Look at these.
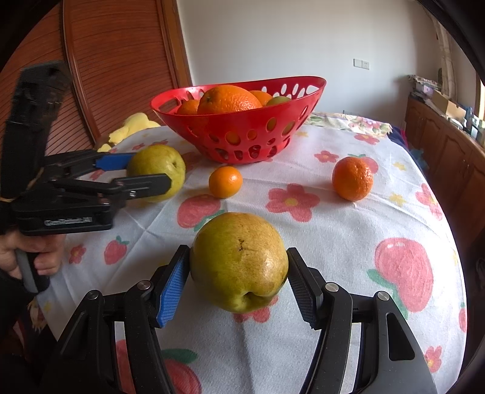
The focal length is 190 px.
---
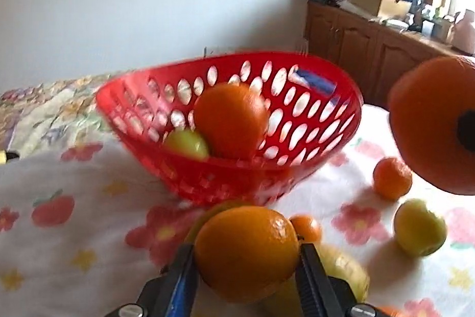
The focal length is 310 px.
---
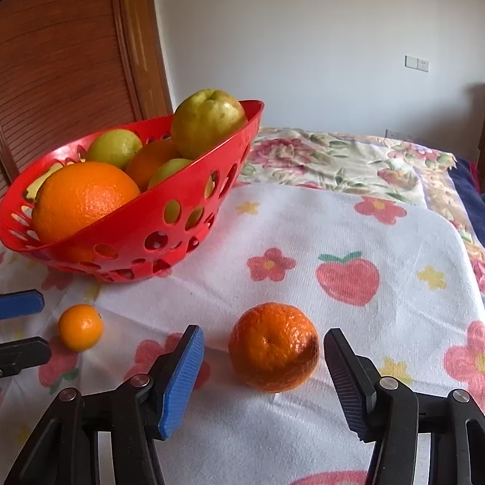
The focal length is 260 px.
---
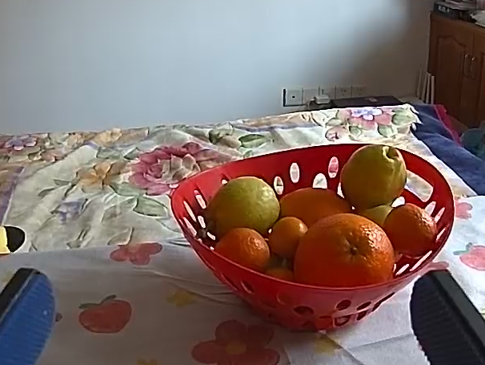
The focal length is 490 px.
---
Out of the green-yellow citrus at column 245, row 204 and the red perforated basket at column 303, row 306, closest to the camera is the red perforated basket.
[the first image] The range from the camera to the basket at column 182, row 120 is seventeen centimetres.
